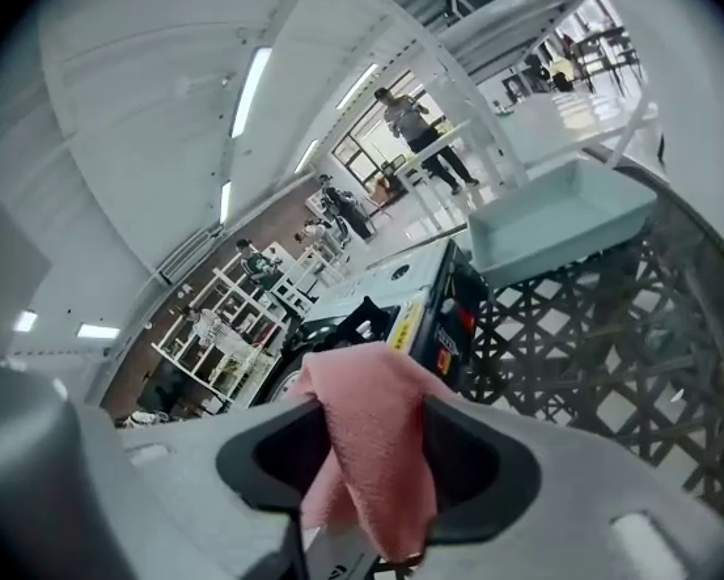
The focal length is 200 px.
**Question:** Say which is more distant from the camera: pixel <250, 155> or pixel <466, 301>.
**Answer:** Pixel <250, 155>.

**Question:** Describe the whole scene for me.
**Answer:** A wrist-style fisheye view shows a gripper holding a pink cloth above a table with a black-and-white lattice pattern. A portable stove and a pale blue-green tray are on the table. Behind them is a bright, white-ceilinged room with several people, white frames and windows.

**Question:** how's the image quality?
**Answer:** Brightly lit but a bit soft, with strong fisheye distortion and dark corners.

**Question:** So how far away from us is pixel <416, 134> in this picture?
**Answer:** 178.7 cm.

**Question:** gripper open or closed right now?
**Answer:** Partly open, jaws around something

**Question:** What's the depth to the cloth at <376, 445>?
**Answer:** 7.5 cm.

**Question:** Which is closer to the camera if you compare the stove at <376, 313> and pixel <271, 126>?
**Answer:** The stove at <376, 313>.

